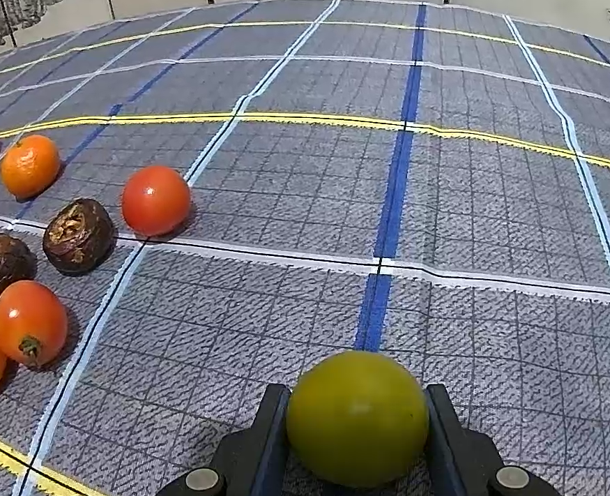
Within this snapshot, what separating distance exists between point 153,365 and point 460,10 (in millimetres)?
506

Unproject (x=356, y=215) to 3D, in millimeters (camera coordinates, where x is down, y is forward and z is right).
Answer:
(-14, 185, 22)

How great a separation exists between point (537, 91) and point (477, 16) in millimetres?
221

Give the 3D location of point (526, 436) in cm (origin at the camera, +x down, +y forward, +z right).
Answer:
(5.7, 10.8, 6.7)

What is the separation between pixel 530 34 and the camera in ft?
1.26

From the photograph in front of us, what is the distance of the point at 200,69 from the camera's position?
0.33 metres

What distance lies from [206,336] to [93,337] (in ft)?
0.16

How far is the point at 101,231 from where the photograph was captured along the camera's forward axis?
6.96 inches

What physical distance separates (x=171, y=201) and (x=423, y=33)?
1.041 ft

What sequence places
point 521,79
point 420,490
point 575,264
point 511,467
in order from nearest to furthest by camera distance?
point 511,467 < point 420,490 < point 575,264 < point 521,79

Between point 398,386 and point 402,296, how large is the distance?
60 mm

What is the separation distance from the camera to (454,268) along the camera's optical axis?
159mm

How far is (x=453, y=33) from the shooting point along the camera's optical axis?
367mm

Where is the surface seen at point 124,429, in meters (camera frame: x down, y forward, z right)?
(0.058, 0.124, -0.062)

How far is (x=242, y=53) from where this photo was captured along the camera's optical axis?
1.147 ft

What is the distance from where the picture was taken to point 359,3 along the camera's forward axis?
46.4 cm

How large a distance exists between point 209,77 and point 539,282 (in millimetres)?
279

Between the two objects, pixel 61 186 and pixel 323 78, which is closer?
pixel 61 186

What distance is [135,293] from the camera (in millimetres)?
165

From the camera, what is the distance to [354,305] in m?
0.15

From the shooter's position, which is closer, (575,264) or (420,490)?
(420,490)

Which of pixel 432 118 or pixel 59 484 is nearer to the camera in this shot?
pixel 59 484

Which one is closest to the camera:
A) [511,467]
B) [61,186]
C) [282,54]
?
[511,467]
